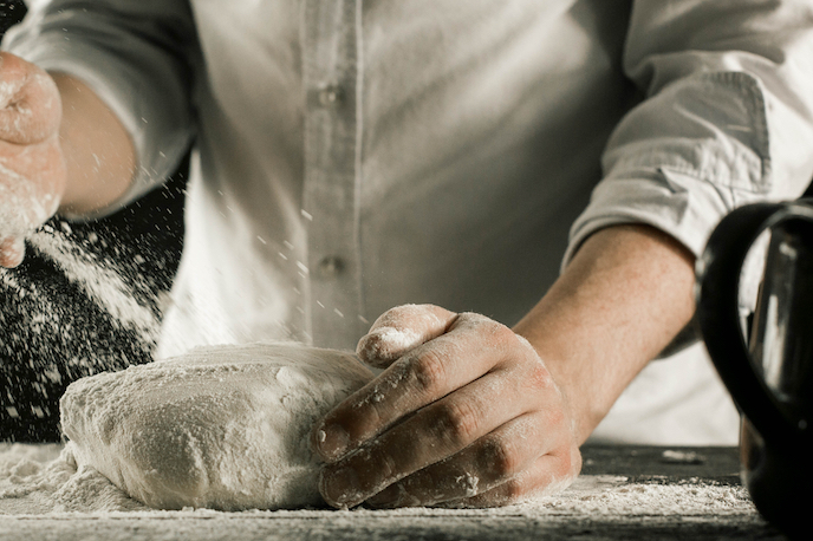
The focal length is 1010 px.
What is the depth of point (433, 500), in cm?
59.2
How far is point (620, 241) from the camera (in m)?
0.807
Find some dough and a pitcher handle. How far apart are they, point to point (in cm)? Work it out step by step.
Dough: pixel (212, 424), depth ≈ 60.8 cm
Pitcher handle: pixel (727, 313), depth ≈ 39.8 cm
Difference in the image plane ≈ 22.5 cm
Depth difference = 60.8 − 39.8 = 21.0 cm
Straight-line distance = √(difference in the image plane² + depth difference²) = √(22.5² + 21.0²) = 30.8 cm
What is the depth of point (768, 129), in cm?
81.3
